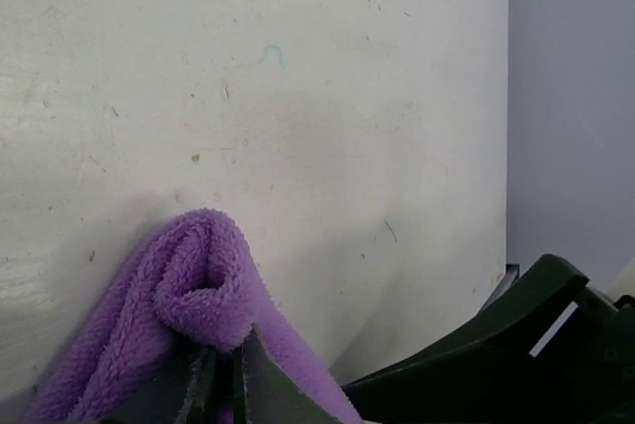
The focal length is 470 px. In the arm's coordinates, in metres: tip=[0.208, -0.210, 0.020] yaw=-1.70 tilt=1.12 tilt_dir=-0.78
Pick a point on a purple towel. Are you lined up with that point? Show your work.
Purple towel: at (193, 282)
Going straight down, the gripper lands at: (194, 320)
Error right in the picture ≈ -0.024 m
Error up in the picture ≈ 0.017 m
Picture right, in the arm's axes = (cos(yaw), sin(yaw)) = (cos(-1.70), sin(-1.70)) = (-0.129, -0.992)
Picture up, in the arm's axes = (-sin(yaw), cos(yaw)) = (0.992, -0.129)
Move = error right × picture right + error up × picture up = -0.024 × (-0.129, -0.992) + 0.017 × (0.992, -0.129) = (0.020, 0.022) m
New position = tip + move = (0.208, -0.210) + (0.020, 0.022) = (0.228, -0.188) m
Length of the move = √(0.020² + 0.022²) = 0.030 m
Lined up (within 0.02 m)? 0.030 ≥ 0.02, so no
